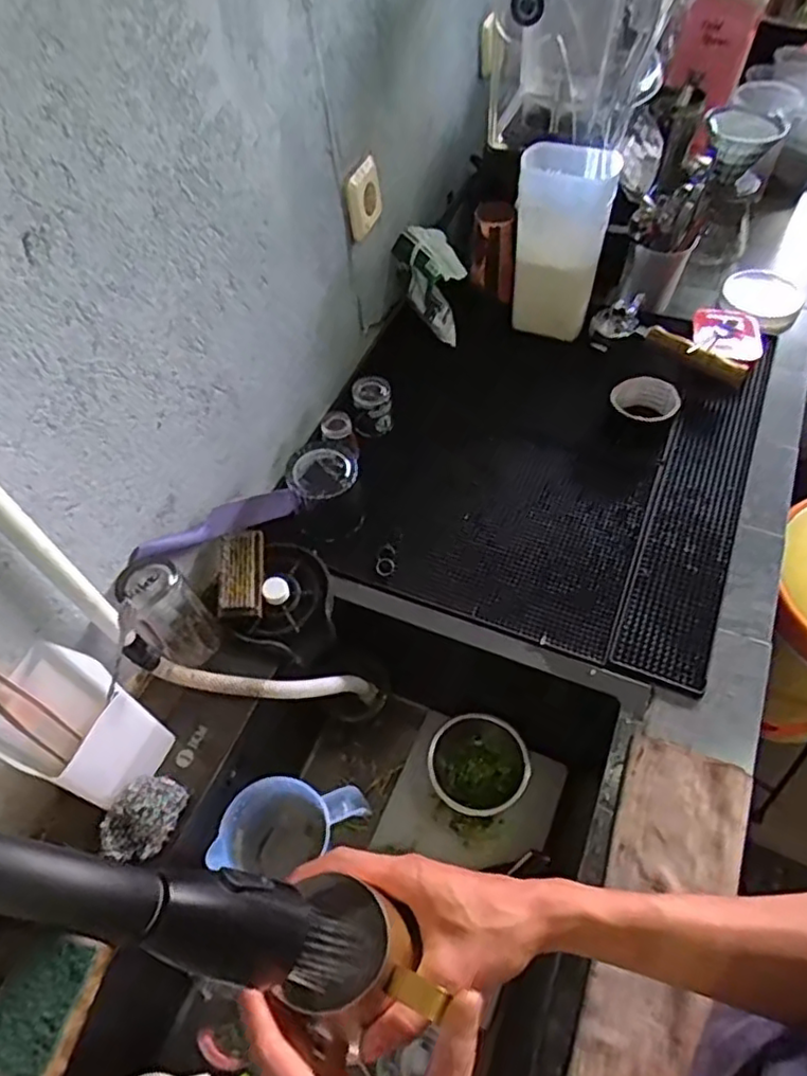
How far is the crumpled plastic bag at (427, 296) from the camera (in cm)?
94.8
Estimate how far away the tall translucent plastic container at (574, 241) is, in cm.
92.1
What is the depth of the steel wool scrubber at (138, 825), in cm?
60.1
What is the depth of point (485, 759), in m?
0.789
